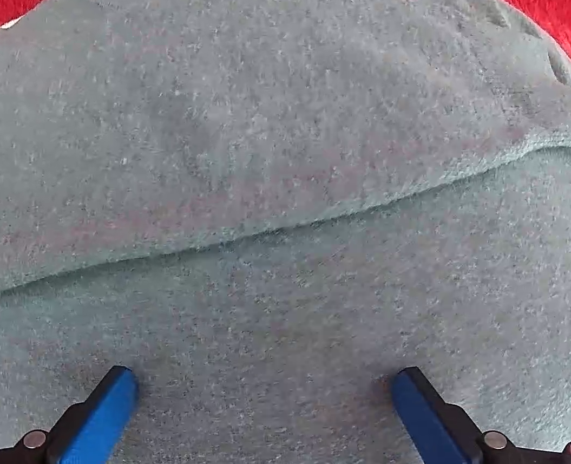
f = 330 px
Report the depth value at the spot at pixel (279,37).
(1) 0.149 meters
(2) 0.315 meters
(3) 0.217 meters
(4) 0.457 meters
1
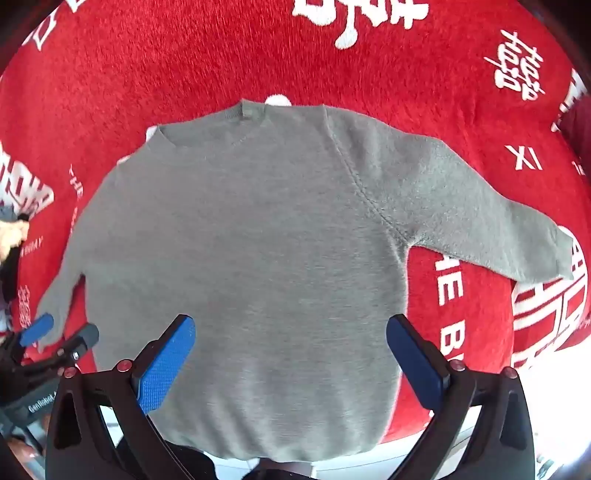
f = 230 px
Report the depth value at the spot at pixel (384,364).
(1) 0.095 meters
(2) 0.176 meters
2
